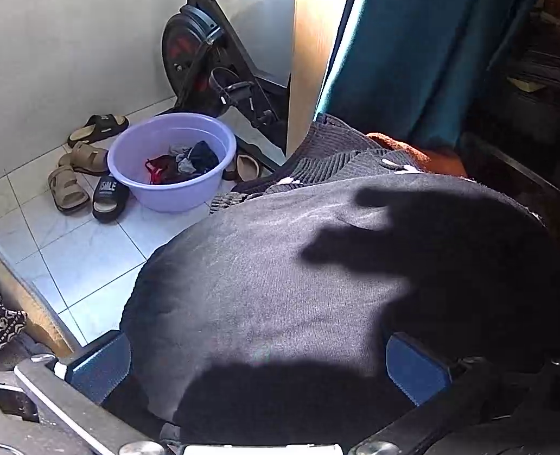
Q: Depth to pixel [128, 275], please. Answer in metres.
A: 1.20
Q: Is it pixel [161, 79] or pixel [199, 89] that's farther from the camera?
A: pixel [161, 79]
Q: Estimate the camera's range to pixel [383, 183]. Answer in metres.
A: 0.37
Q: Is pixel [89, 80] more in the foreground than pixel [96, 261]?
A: No.
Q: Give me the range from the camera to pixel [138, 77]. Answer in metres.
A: 1.78
